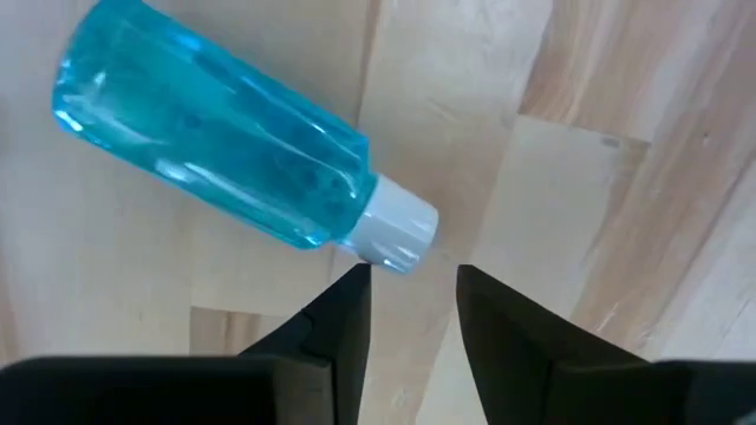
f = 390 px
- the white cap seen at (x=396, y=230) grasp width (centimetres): 2
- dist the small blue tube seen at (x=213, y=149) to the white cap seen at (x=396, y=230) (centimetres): 5
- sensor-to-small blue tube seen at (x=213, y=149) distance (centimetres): 9
